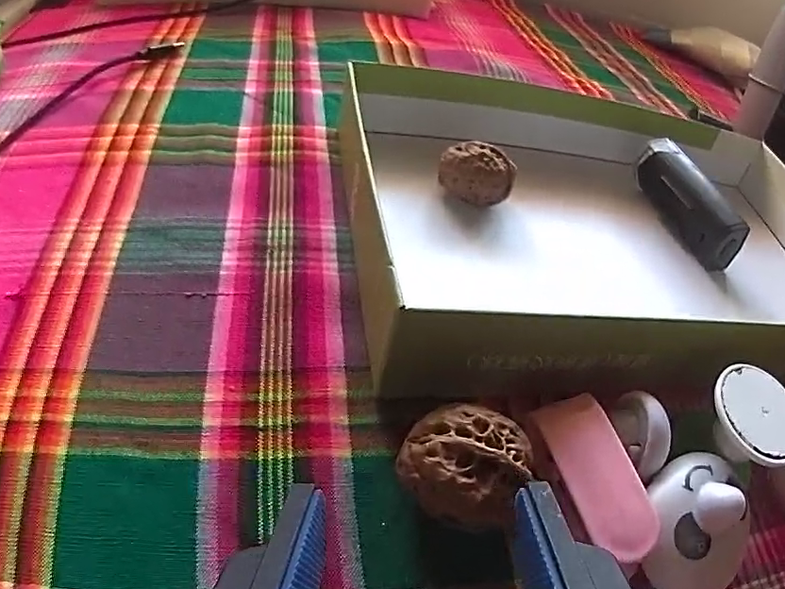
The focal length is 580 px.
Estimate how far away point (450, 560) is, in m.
0.136
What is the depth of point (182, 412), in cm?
14.7
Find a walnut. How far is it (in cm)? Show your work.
Location: (462, 461)
Edge pixels: (441, 519), (488, 410)
Apparent size = √((488 - 441)² + (519 - 410)²) = 119 px
True size ≈ 2.7 cm
Distance from the camera = focal length · true size / apparent size = 580 · 2.7 / 119 = 13.2 cm
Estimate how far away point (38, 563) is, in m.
0.111
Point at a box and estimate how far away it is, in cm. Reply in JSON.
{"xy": [567, 286], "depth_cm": 20.9}
